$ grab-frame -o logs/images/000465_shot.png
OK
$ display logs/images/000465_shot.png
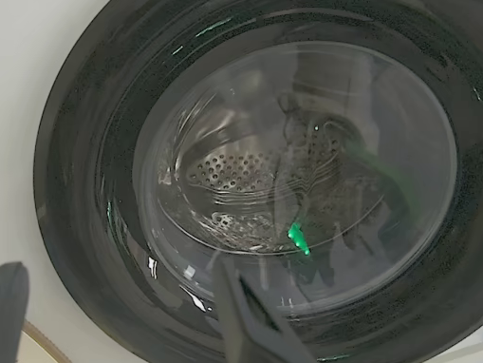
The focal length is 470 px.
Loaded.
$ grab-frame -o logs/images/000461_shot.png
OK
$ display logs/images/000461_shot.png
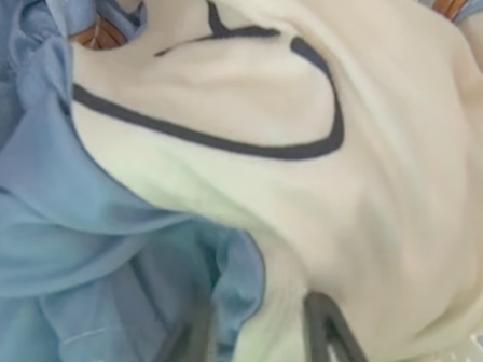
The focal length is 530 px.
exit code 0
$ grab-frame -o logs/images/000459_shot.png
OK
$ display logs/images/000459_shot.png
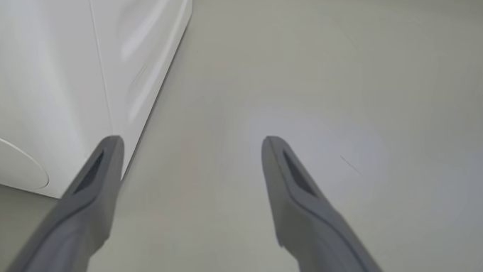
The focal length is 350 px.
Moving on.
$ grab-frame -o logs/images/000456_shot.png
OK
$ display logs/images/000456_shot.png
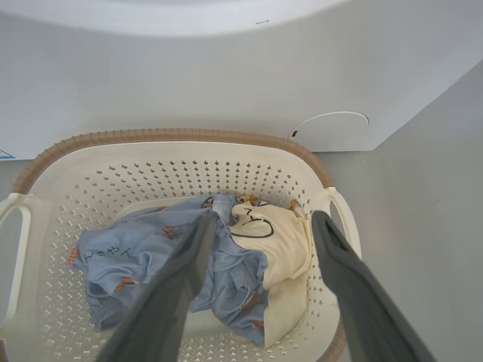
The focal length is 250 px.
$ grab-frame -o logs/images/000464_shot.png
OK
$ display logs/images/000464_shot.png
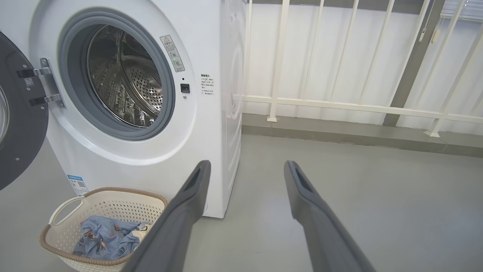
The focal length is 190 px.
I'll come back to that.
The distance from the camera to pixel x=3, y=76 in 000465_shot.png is 14 inches.
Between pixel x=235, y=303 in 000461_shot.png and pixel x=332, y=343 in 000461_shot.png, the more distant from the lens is pixel x=235, y=303 in 000461_shot.png.
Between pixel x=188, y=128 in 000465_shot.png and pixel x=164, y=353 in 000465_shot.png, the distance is 10 inches.
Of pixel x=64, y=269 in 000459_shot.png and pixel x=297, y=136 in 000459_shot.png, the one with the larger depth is pixel x=297, y=136 in 000459_shot.png.
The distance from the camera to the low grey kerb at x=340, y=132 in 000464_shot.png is 48 inches.
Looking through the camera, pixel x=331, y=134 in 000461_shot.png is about 4 inches away.
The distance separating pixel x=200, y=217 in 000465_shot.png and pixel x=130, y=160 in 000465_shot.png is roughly 5 inches.
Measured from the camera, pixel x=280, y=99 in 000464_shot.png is 49 inches away.
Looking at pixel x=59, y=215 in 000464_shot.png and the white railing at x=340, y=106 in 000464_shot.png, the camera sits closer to pixel x=59, y=215 in 000464_shot.png.
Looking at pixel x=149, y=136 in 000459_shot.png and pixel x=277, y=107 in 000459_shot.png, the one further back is pixel x=277, y=107 in 000459_shot.png.
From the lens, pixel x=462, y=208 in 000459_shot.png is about 19 inches away.
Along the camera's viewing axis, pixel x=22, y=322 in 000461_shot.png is 4 inches out.
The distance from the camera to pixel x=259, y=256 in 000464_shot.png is 21 inches.
